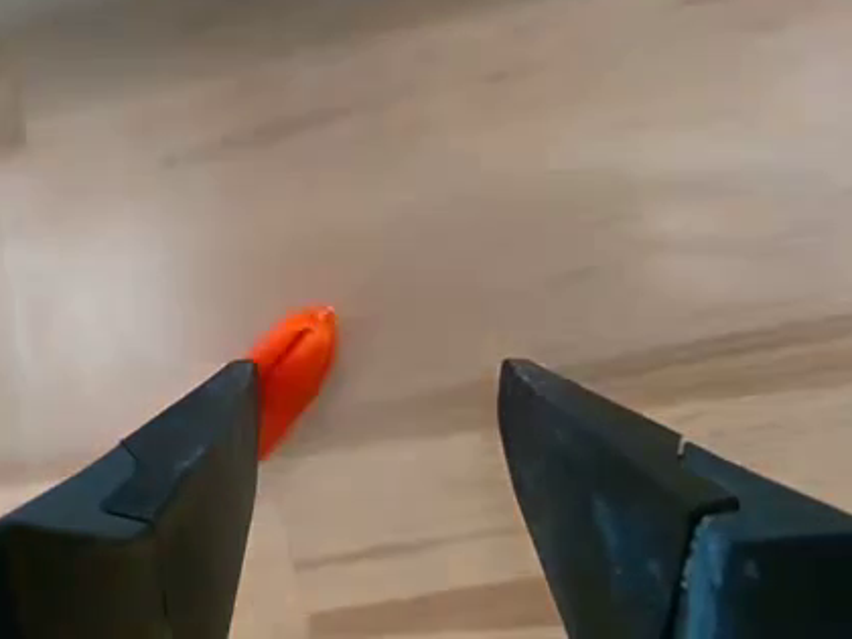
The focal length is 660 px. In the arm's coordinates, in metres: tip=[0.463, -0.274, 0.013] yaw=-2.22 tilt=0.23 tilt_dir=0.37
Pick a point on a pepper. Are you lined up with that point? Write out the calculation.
Pepper: at (291, 366)
Where the gripper would land: (400, 365)
Error right in the image: about -0.019 m
Error up in the image: about 0.000 m
Image right, in the arm's axes = (cos(yaw), sin(yaw)) = (cos(-2.22), sin(-2.22)) = (-0.605, -0.797)
Image up, in the arm's axes = (-sin(yaw), cos(yaw)) = (0.797, -0.605)
Move = error right * image right + error up * image up = -0.019 * (-0.605, -0.797) + 0.000 * (0.797, -0.605) = (0.011, 0.015) m
New position = tip + move = (0.463, -0.274) + (0.011, 0.015) = (0.474, -0.259) m
Distance to move = sqrt(0.011^2 + 0.015^2) = 0.019 m
Lined up (within 0.02 m)? 0.019 < 0.02, so yes
